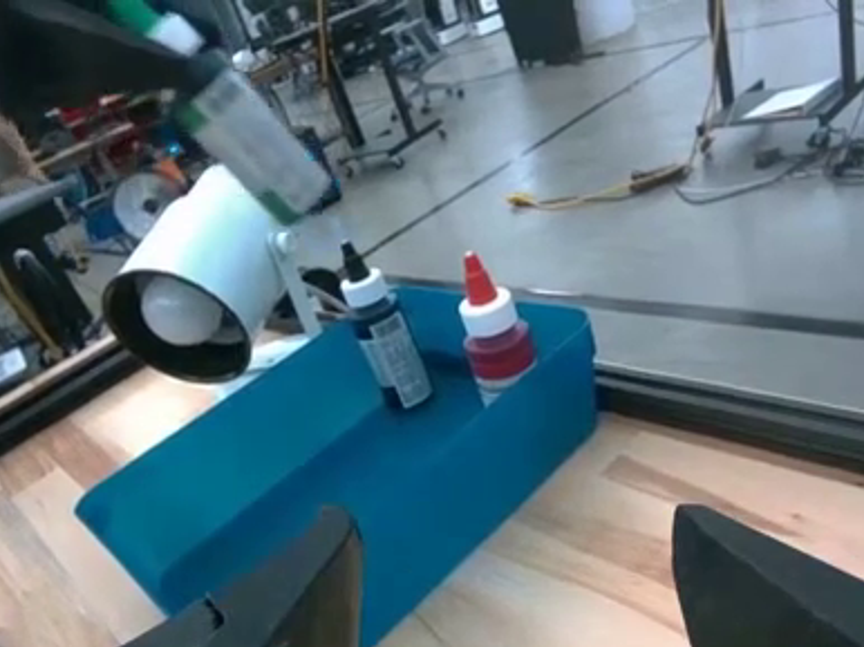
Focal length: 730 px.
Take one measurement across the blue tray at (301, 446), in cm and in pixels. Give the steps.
Actual size ≈ 28.1 cm
Opposite edges: (167, 611), (588, 327)
Size in pixels = √((588 - 167)² + (611 - 327)²) = 508 px
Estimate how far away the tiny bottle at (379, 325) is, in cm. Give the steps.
Actual size ≈ 11.5 cm
Opposite edges: (342, 245), (416, 404)
Size in pixels = √((416 - 342)² + (404 - 245)²) = 175 px
Distance = focal length × actual size / size in pixels = 730 × 11.5 / 175 = 48.0 cm
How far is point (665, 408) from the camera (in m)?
0.40
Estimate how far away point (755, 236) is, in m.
2.49
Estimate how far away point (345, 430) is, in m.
0.50
